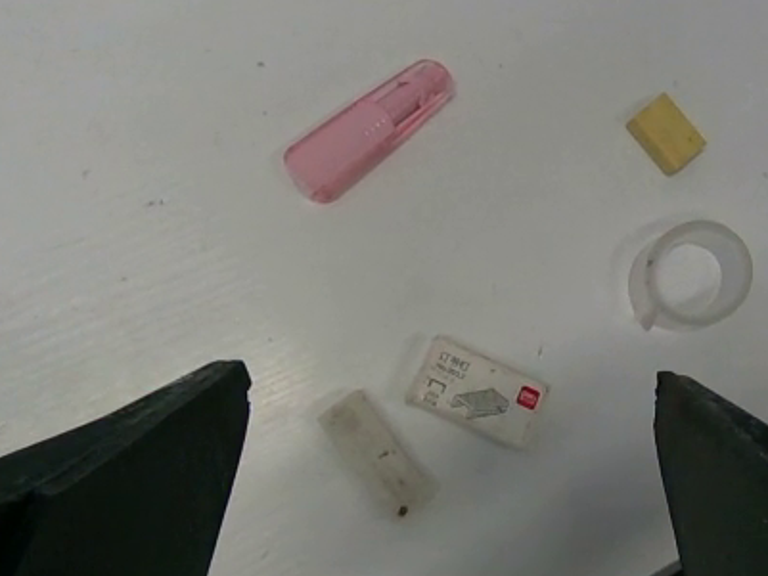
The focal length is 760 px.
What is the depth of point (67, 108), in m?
0.315
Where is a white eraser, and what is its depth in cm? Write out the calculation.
Pixel: (462, 385)
Edges: (421, 368), (537, 418)
Size in the image = sqrt((537 - 421)**2 + (418 - 368)**2) = 126 px
Actual size ~ 5.3 cm
Distance = focal length * actual size / size in the image = 760 * 5.3 / 126 = 32.0 cm
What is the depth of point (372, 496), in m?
0.310
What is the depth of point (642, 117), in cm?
35.1
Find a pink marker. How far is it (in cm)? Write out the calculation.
Pixel: (338, 152)
Edges: (297, 185), (443, 68)
Size in the image = sqrt((443 - 297)**2 + (185 - 68)**2) = 187 px
Actual size ~ 8.6 cm
Distance = focal length * actual size / size in the image = 760 * 8.6 / 187 = 35.0 cm
